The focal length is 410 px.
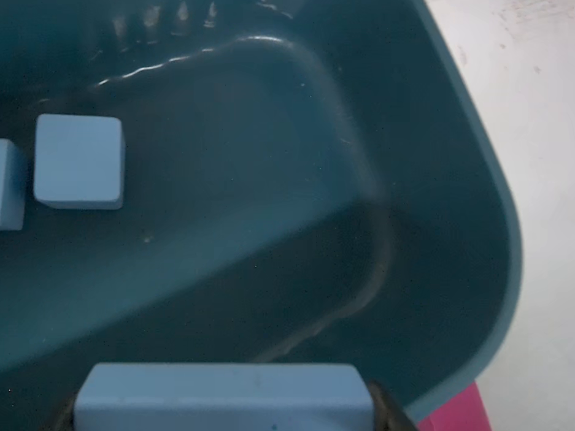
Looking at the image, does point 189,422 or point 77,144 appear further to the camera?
point 77,144

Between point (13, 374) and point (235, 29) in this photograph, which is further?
point (235, 29)

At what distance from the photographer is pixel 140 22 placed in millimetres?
153

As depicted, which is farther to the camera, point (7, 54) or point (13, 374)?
point (13, 374)

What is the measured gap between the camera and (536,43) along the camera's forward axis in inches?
10.53

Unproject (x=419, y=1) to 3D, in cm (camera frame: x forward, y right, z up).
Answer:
(15.6, 4.8, 7.5)

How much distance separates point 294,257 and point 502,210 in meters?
0.085

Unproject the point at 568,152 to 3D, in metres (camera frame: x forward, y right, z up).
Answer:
(0.267, 0.161, 0.037)

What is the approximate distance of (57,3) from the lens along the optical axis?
122 millimetres

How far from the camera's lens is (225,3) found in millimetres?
168

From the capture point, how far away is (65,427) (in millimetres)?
79

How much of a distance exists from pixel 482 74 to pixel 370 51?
0.339 ft

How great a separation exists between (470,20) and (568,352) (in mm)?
179

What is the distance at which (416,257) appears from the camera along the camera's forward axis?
0.647 feet

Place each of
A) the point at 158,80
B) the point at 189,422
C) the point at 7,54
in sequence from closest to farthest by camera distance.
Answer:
the point at 189,422 < the point at 7,54 < the point at 158,80

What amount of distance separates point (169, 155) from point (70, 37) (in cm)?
6.1

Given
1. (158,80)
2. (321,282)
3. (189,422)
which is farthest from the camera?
(321,282)

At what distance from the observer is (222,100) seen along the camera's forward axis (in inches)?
7.52

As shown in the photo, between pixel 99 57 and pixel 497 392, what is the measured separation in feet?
0.799

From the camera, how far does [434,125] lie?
17.4 centimetres

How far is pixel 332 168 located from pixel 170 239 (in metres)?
0.085

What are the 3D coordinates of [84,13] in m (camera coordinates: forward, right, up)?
(0.132, -0.073, 0.067)

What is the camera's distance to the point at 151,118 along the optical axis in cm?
17.9
